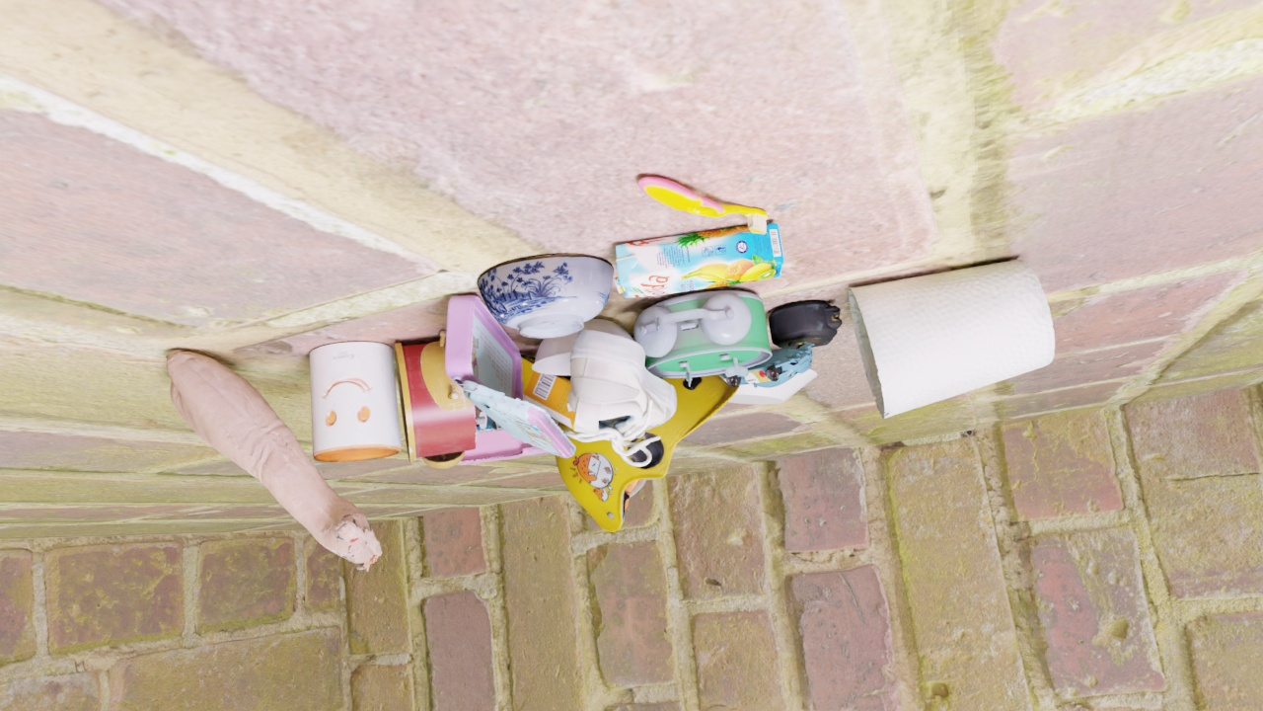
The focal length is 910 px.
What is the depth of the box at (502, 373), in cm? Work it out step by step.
Endpoints: (469, 294), (502, 460)
Actual size ~ 15.5 cm
Apparent size = sqrt((502 - 469)**2 + (460 - 294)**2) = 169 px
Distance from the camera = focal length * actual size / apparent size = 910 * 15.5 / 169 = 83.5 cm
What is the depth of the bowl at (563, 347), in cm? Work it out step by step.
Endpoints: (535, 371), (615, 322)
Actual size ~ 9.3 cm
Apparent size = sqrt((615 - 535)**2 + (371 - 322)**2) = 94 px
Distance from the camera = focal length * actual size / apparent size = 910 * 9.3 / 94 = 90.0 cm
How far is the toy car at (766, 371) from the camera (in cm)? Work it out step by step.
Endpoints: (732, 385), (813, 345)
Actual size ~ 9.3 cm
Apparent size = sqrt((813 - 732)**2 + (385 - 345)**2) = 90 px
Distance from the camera = focal length * actual size / apparent size = 910 * 9.3 / 90 = 94.0 cm
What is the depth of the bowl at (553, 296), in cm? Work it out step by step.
Endpoints: (478, 292), (613, 281)
Actual size ~ 11.0 cm
Apparent size = sqrt((613 - 478)**2 + (292 - 281)**2) = 135 px
Distance from the camera = focal length * actual size / apparent size = 910 * 11.0 / 135 = 74.1 cm
